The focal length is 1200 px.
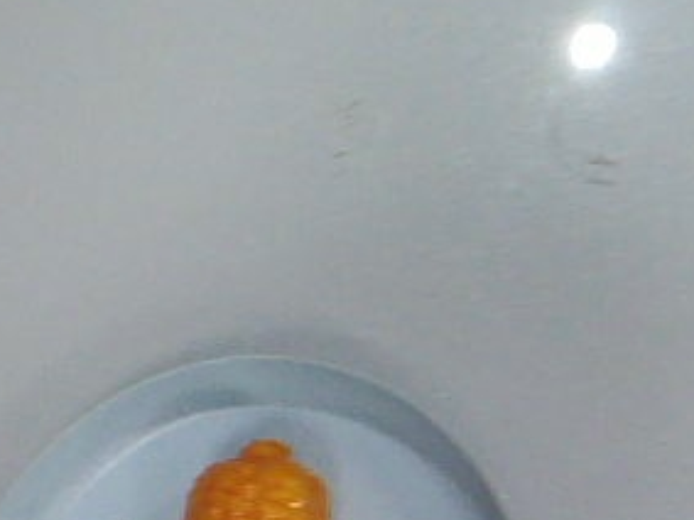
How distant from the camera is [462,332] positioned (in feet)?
1.315

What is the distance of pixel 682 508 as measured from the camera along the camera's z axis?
374 millimetres

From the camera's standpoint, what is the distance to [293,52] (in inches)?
17.36

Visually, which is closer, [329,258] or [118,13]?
[329,258]

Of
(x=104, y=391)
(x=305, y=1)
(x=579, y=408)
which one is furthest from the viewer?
(x=305, y=1)

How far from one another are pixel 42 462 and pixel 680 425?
20.9cm

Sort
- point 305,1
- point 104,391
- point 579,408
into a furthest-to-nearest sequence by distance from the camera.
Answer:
point 305,1
point 104,391
point 579,408

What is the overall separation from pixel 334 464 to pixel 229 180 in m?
0.109

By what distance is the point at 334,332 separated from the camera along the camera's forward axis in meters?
0.407

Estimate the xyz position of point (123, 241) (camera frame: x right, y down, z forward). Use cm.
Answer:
(-7.9, -0.6, 42.9)

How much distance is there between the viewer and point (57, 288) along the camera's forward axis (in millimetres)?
428

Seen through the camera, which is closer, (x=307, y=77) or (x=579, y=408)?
(x=579, y=408)

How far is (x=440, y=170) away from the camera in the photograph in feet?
1.375

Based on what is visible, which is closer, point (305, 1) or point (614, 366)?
point (614, 366)

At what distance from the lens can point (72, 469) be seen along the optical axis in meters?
0.404

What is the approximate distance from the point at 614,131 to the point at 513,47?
47mm

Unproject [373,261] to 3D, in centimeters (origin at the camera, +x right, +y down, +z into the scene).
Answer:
(0.9, 0.0, 41.3)

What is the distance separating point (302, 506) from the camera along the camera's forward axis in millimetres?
357

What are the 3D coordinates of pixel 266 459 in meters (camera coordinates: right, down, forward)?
(-0.024, 0.060, 0.362)

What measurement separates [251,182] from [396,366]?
0.085m

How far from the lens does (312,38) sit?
1.448 feet

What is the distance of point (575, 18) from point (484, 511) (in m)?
0.176

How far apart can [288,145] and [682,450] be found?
0.559ft
